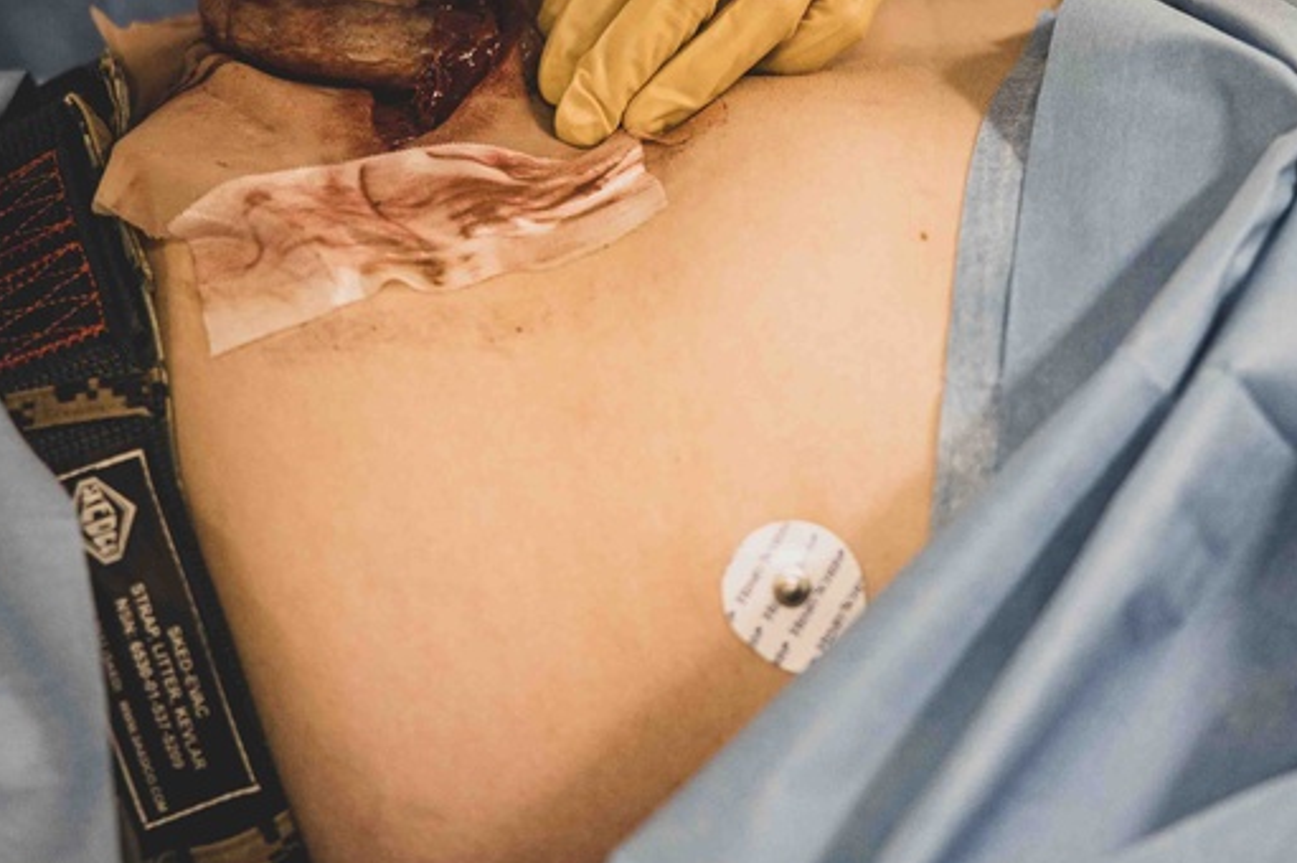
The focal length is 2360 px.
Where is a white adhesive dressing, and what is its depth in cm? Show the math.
Pixel: (399, 229)
Edge pixels: (196, 265), (658, 184)
Apparent size = sqrt((658 - 196)^2 + (265 - 184)^2) = 469 px
Actual size ≈ 14.1 cm
Distance from the camera = focal length * actual size / apparent size = 2360 * 14.1 / 469 = 71.0 cm
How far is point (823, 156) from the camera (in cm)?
73.3
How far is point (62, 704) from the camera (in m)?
0.648
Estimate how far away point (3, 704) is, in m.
0.651
